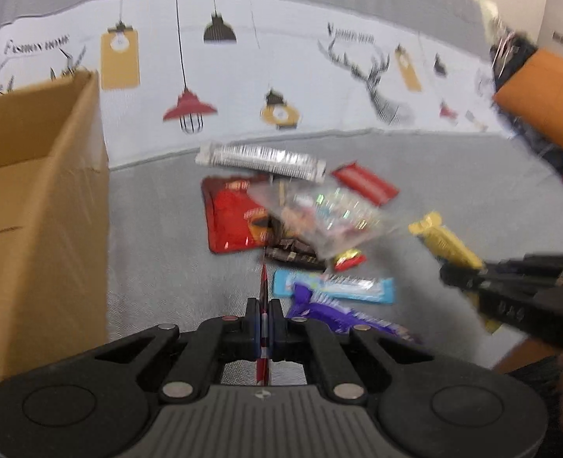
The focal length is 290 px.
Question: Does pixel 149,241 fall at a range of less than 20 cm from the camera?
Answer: Nope.

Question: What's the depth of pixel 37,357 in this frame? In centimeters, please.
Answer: Roughly 7.3 cm.

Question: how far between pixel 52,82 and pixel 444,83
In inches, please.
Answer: Roughly 33.8 in.

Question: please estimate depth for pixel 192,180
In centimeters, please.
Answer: Around 32.7 cm.

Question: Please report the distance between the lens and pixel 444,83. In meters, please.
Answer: Around 0.638 m.

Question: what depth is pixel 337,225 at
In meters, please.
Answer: Estimated at 0.282 m.

